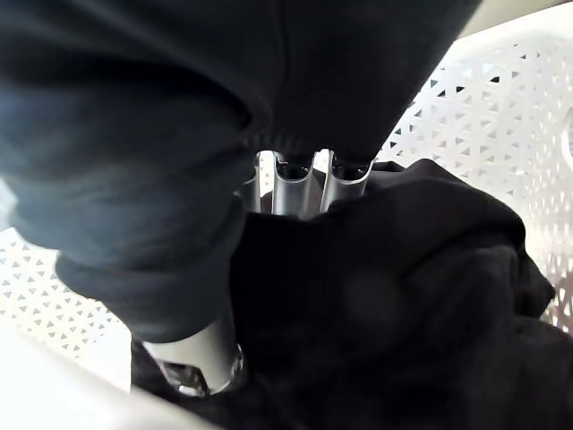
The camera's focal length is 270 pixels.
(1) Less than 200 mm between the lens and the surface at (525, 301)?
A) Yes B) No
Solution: A
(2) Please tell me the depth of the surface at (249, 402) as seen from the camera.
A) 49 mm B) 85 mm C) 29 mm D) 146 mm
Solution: B
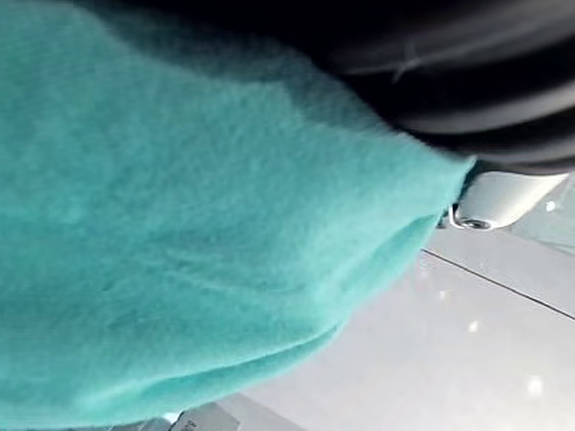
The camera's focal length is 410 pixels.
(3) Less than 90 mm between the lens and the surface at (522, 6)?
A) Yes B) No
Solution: A
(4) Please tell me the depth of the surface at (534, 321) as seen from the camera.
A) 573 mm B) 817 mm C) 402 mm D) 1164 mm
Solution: B
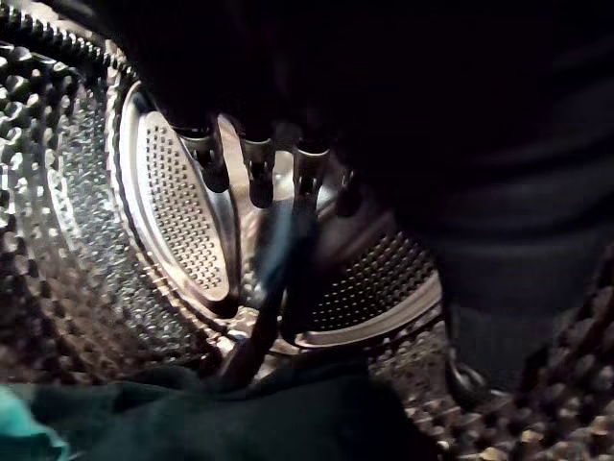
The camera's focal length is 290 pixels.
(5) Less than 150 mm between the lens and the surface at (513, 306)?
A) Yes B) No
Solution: A
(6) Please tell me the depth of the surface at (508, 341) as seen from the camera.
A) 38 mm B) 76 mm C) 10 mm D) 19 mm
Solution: B
